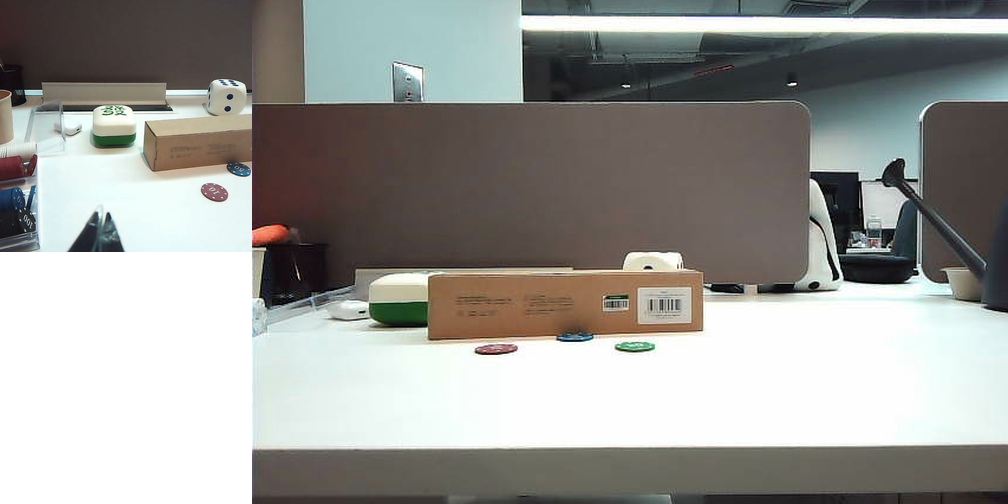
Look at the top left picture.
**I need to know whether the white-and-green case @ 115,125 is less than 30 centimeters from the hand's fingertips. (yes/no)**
no

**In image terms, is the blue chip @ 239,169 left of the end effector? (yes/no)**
no

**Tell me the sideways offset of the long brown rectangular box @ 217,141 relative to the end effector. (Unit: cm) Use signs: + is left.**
-16.4

